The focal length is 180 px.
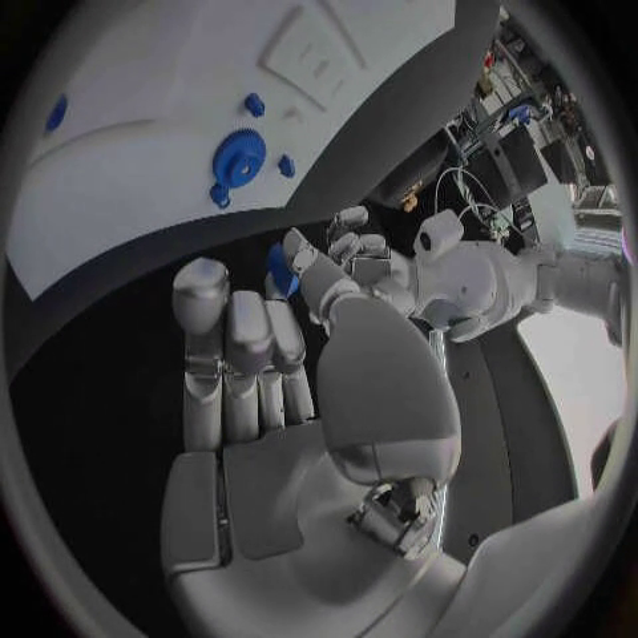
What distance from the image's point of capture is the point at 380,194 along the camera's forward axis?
117.2cm

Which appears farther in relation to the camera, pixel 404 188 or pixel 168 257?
pixel 404 188

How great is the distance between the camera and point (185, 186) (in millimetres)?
136

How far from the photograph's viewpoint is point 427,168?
3.072ft

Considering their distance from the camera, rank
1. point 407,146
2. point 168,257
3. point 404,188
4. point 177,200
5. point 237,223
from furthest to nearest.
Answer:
point 404,188 > point 407,146 > point 237,223 > point 168,257 > point 177,200

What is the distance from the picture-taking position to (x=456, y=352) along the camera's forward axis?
6.070 feet

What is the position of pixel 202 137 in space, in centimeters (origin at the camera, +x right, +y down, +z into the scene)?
(-9.6, -12.7, 10.7)

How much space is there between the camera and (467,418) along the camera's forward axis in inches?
50.63

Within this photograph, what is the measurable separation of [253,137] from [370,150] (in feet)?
1.01

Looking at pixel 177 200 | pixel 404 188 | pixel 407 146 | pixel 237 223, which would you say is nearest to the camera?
pixel 177 200

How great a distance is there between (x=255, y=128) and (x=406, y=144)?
17.98 inches

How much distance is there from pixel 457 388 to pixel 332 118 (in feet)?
7.46

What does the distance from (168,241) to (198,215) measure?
0.164 feet

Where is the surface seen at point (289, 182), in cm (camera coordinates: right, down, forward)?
(-4.0, -18.0, 26.0)

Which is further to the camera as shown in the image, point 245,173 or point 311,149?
point 311,149

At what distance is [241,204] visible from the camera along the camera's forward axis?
0.752 feet

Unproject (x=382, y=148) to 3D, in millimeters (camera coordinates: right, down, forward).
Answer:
(162, -325, 332)

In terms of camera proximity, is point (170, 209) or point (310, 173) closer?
point (170, 209)

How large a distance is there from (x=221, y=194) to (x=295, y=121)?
109mm

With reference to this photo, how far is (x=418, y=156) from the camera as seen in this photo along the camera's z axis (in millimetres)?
893

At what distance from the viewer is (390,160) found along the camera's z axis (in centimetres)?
41.9

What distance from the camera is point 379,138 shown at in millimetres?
290

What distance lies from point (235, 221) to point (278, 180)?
89mm
